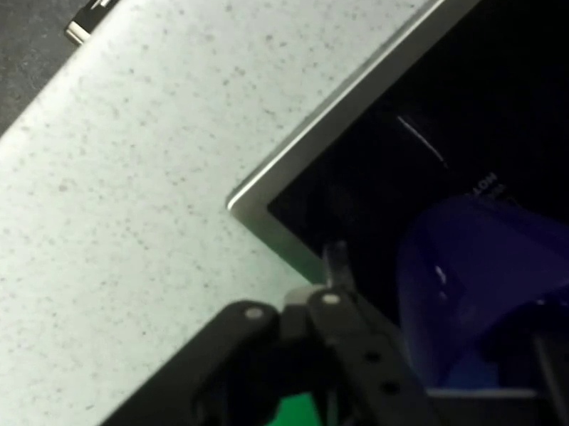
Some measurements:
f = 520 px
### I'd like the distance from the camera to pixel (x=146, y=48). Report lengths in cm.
Approximately 17 cm

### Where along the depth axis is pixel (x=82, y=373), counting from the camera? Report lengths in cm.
Approximately 22 cm

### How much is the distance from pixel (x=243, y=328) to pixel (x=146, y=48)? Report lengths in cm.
Approximately 10 cm

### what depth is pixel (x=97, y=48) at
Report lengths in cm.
Approximately 16 cm

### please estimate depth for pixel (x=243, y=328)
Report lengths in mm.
Approximately 113 mm

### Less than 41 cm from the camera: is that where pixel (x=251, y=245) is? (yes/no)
Yes

